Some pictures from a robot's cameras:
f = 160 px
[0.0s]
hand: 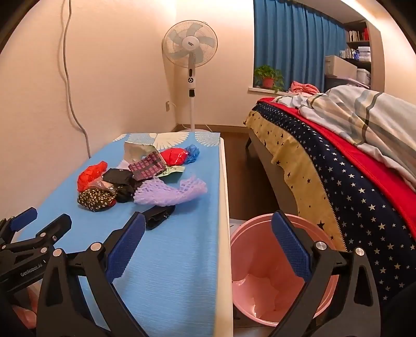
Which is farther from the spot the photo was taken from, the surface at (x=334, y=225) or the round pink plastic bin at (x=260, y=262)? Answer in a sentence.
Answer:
Between the round pink plastic bin at (x=260, y=262) and the surface at (x=334, y=225), the one that lies farther from the camera is the round pink plastic bin at (x=260, y=262).
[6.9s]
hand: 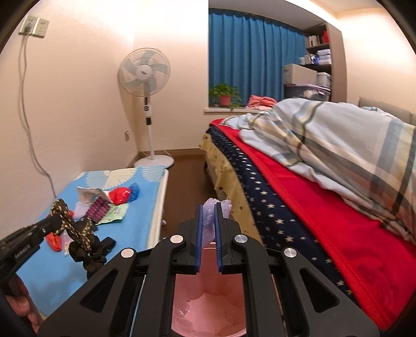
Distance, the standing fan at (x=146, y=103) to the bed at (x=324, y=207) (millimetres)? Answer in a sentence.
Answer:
Measured point to point, the standing fan at (x=146, y=103) and the bed at (x=324, y=207) are 1435 mm apart.
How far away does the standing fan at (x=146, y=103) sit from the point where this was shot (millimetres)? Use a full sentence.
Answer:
The distance between the camera and the standing fan at (x=146, y=103) comes out to 1253 mm.
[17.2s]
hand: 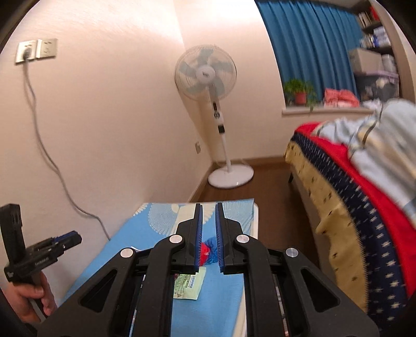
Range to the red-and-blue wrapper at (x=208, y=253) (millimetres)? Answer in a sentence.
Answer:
The camera depth at the red-and-blue wrapper at (x=208, y=253) is 341 mm.
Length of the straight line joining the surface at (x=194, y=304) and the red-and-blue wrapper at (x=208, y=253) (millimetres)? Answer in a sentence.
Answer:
The real-world distance between the surface at (x=194, y=304) and the red-and-blue wrapper at (x=208, y=253) is approximately 131 mm.
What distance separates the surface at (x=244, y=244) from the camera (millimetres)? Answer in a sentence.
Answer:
Relative to the camera, the surface at (x=244, y=244) sits at a depth of 73 mm.
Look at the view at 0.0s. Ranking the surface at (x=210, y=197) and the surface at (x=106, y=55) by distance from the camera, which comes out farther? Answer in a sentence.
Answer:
Between the surface at (x=210, y=197) and the surface at (x=106, y=55), the more distant from the lens is the surface at (x=106, y=55).
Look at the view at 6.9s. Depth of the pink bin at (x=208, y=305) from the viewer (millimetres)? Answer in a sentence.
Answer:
The photo places the pink bin at (x=208, y=305) at a depth of 398 mm.
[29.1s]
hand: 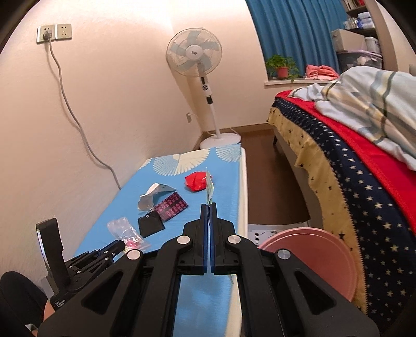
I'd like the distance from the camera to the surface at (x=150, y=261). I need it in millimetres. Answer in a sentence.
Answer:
From the viewpoint of this photo, the surface at (x=150, y=261) is 67 mm away.
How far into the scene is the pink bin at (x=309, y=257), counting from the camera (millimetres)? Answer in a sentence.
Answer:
The distance between the lens and the pink bin at (x=309, y=257) is 301 mm.
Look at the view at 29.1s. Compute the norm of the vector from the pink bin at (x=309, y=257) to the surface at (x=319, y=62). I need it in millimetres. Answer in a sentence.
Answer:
The actual distance between the pink bin at (x=309, y=257) and the surface at (x=319, y=62) is close to 2409 mm.
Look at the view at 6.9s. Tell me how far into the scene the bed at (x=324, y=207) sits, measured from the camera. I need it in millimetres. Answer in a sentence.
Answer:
Relative to the camera, the bed at (x=324, y=207) sits at a depth of 222 mm.
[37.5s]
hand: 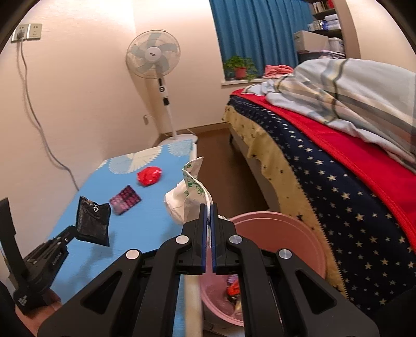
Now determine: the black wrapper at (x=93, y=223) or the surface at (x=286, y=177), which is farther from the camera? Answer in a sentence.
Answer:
Of the two, the black wrapper at (x=93, y=223) and the surface at (x=286, y=177), the farther is the surface at (x=286, y=177).
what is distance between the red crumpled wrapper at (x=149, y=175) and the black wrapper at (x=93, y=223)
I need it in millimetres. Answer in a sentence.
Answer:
Between the red crumpled wrapper at (x=149, y=175) and the black wrapper at (x=93, y=223), the distance is 254 mm.
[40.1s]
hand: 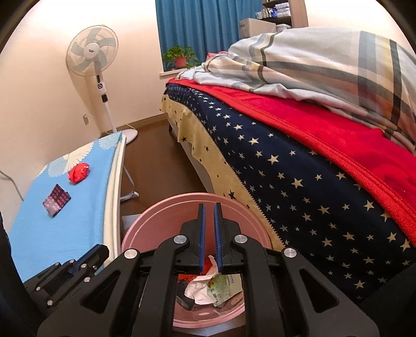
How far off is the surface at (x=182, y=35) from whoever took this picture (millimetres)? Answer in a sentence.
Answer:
Measured from the camera, the surface at (x=182, y=35) is 1555 mm away.
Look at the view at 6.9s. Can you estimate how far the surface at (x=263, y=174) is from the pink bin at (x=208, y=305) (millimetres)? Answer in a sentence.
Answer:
Measured in 3D, the distance from the pink bin at (x=208, y=305) to the surface at (x=263, y=174) is 471 mm.
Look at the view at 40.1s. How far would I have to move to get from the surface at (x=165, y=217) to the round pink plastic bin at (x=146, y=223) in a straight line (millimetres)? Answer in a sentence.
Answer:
The actual distance between the surface at (x=165, y=217) and the round pink plastic bin at (x=146, y=223) is close to 45 mm.
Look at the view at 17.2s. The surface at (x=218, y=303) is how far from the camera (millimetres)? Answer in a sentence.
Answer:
The estimated depth of the surface at (x=218, y=303) from the camera is 229 mm.
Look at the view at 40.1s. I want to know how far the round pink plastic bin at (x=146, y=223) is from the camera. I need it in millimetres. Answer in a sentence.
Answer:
Relative to the camera, the round pink plastic bin at (x=146, y=223) sits at a depth of 286 mm.
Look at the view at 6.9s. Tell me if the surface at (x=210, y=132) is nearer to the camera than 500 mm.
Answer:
No.
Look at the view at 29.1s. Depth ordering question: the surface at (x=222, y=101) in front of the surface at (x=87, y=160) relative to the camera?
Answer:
No.
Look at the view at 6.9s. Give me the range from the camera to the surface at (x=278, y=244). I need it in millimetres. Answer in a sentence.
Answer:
The surface at (x=278, y=244) has a depth from the camera of 240 mm.
